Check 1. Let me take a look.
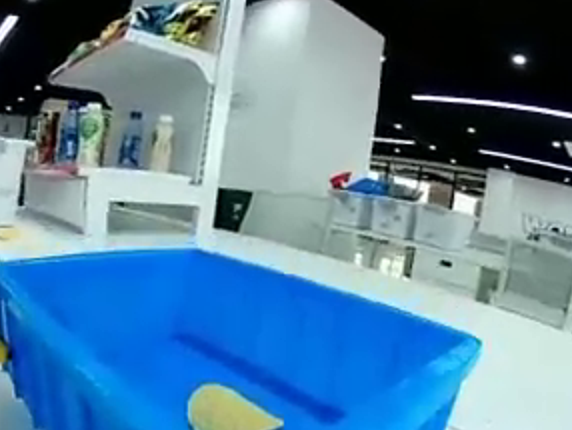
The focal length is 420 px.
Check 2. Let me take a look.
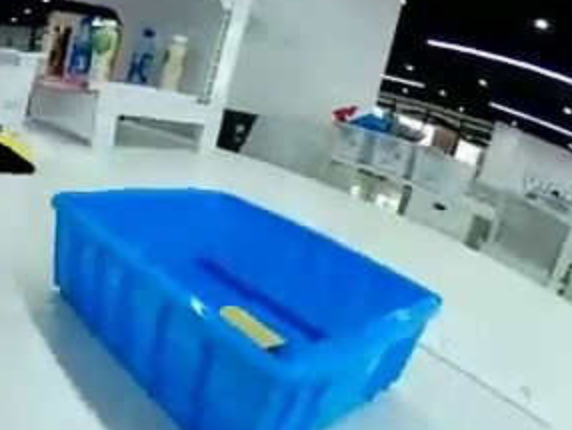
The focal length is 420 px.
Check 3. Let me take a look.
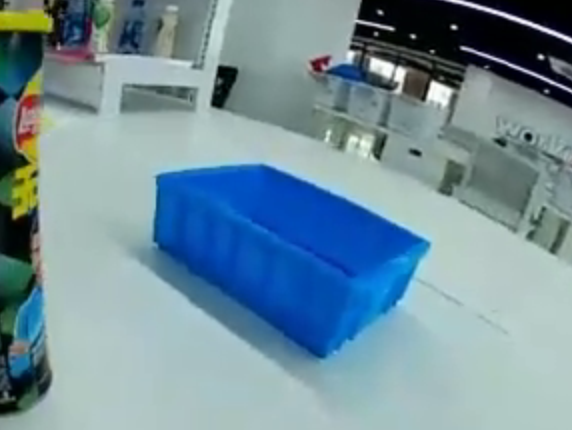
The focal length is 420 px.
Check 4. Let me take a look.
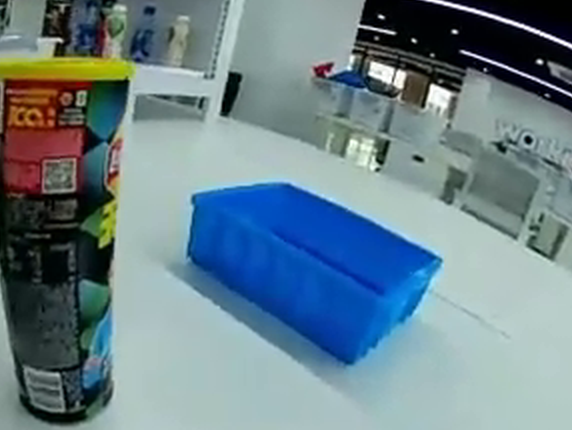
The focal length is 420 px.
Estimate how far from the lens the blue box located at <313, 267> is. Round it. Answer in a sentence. The blue box located at <313, 267> lies at roughly 35 centimetres from the camera.
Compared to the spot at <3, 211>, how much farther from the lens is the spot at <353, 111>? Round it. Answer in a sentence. The distance from the camera to the spot at <353, 111> minus the distance to the spot at <3, 211> comes out to 259 centimetres.
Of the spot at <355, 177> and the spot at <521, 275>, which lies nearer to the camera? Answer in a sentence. When the spot at <355, 177> and the spot at <521, 275> are compared by distance to the camera, the closer is the spot at <521, 275>.
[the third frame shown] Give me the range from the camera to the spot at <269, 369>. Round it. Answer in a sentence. The camera is separated from the spot at <269, 369> by 28 centimetres.
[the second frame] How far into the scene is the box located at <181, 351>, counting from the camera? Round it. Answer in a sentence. By my estimate, the box located at <181, 351> is 18 centimetres from the camera.
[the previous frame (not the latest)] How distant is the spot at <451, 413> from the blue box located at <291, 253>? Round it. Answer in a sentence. The real-world distance between the blue box located at <291, 253> and the spot at <451, 413> is approximately 18 centimetres.
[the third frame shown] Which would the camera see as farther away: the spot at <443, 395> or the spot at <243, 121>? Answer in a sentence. Measured from the camera, the farther of the spot at <443, 395> and the spot at <243, 121> is the spot at <243, 121>.
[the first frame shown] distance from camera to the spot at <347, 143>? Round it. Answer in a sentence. In camera coordinates, the spot at <347, 143> has a depth of 337 centimetres.
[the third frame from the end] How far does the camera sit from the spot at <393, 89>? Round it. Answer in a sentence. The spot at <393, 89> is at a depth of 587 centimetres.
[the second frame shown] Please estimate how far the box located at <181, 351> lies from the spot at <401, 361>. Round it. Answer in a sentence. Measured point to point, the box located at <181, 351> and the spot at <401, 361> are 14 centimetres apart.
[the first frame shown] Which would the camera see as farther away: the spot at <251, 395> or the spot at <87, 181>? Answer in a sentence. Between the spot at <87, 181> and the spot at <251, 395>, the one that lies farther from the camera is the spot at <87, 181>.
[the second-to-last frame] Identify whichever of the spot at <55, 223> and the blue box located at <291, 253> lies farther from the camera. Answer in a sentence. Of the spot at <55, 223> and the blue box located at <291, 253>, the one sitting further away is the spot at <55, 223>.
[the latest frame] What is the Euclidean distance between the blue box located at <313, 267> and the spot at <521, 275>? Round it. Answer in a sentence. The blue box located at <313, 267> and the spot at <521, 275> are 59 centimetres apart.
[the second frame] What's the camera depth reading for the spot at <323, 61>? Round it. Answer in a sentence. In camera coordinates, the spot at <323, 61> has a depth of 292 centimetres.
